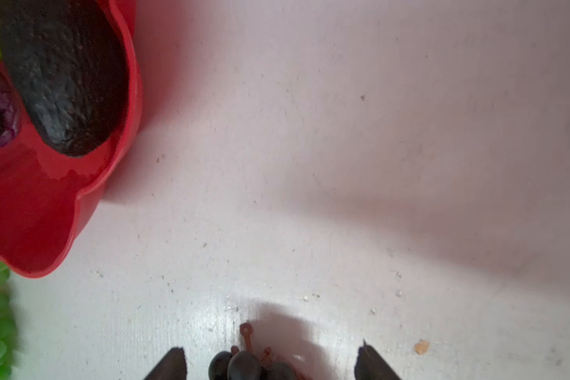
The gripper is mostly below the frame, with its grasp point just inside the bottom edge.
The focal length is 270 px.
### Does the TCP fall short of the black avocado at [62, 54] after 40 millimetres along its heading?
yes

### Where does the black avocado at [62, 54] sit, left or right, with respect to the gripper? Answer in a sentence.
Horizontally, the black avocado at [62, 54] is offset from the gripper to the left.

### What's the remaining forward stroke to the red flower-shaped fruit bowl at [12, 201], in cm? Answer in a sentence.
The along-axis distance from the fingertips to the red flower-shaped fruit bowl at [12, 201] works out to 12.6 centimetres.

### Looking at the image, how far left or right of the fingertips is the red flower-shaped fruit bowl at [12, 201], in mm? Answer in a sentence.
The lateral move that lines the hand up with the red flower-shaped fruit bowl at [12, 201] is 209 millimetres to the left.

